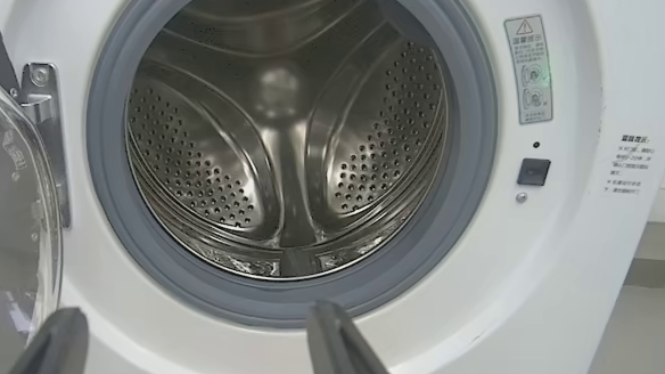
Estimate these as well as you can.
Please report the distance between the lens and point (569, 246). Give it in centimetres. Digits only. 50.4
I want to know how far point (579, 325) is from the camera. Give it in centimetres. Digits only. 52.0
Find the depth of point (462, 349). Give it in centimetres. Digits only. 53.8
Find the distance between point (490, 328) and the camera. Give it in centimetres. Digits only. 53.2
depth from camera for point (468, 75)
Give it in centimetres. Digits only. 46.7
